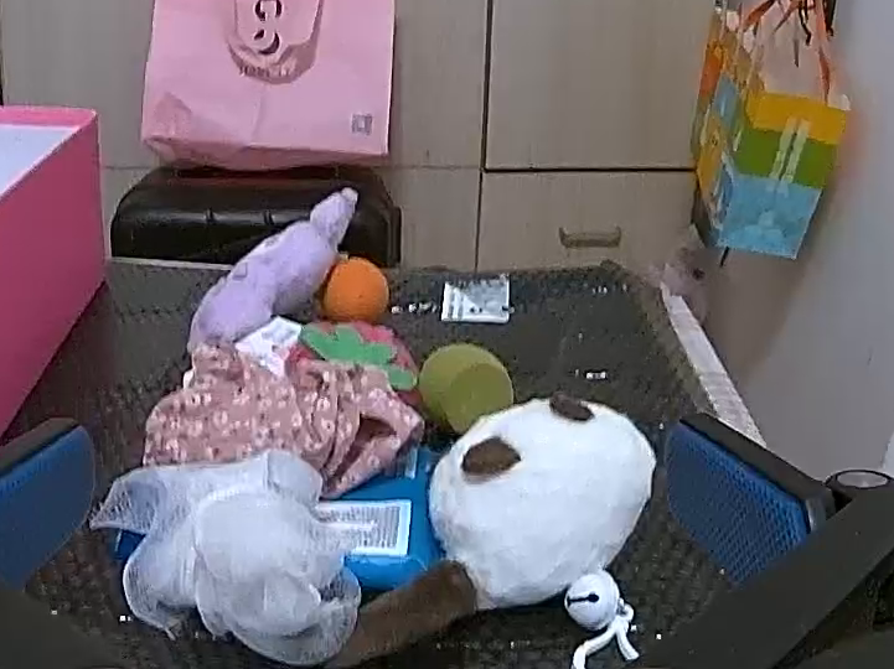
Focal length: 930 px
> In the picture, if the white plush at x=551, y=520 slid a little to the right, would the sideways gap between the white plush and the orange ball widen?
yes
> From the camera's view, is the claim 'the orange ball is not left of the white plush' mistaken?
yes
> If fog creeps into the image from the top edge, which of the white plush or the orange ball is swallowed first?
the orange ball
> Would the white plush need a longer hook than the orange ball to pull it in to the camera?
no
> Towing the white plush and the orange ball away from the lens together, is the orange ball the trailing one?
no
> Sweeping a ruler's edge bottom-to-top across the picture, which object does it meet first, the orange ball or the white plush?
the white plush
